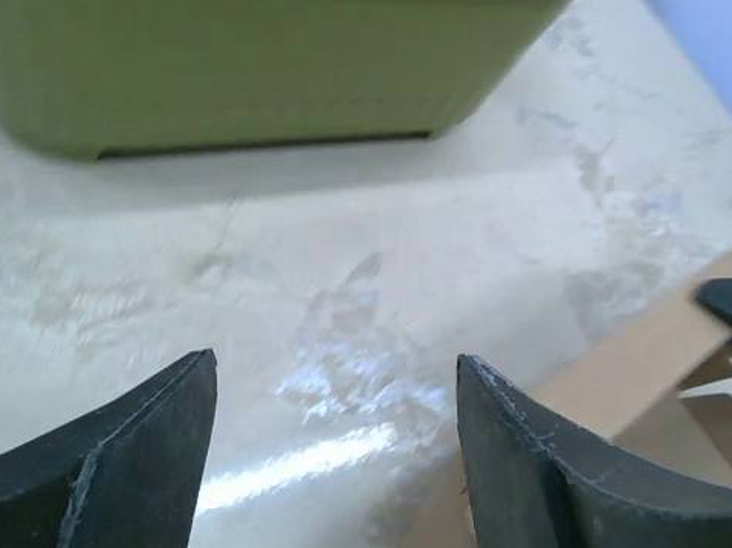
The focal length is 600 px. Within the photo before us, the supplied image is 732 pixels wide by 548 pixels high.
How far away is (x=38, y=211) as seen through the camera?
1.026 ft

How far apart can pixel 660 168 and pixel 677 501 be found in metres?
0.573

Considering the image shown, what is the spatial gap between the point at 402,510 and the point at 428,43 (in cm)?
25.3

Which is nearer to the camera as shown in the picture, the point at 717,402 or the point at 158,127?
the point at 158,127

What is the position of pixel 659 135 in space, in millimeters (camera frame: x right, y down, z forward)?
(295, -140, 593)

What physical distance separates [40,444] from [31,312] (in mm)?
228

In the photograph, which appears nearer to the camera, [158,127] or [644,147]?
[158,127]

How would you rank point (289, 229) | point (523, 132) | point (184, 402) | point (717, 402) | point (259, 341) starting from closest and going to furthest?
point (184, 402)
point (259, 341)
point (289, 229)
point (717, 402)
point (523, 132)

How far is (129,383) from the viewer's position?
288 millimetres

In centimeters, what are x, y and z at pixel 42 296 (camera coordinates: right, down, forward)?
(-16.0, 1.1, 29.2)

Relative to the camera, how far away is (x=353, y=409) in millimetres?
325

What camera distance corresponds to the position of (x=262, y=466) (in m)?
0.293

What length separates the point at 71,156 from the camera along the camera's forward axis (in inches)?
12.97

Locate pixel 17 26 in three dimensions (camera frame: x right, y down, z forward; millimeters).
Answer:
(-143, -102, 242)

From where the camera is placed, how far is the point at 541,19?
350mm

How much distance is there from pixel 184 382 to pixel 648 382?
0.178 m

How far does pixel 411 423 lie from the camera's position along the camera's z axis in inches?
13.17

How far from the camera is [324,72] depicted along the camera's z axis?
1.058ft

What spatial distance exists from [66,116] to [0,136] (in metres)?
0.064

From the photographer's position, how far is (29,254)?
0.300 m

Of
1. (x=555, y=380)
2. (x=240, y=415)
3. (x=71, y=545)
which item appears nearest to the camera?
(x=71, y=545)

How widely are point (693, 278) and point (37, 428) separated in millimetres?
300
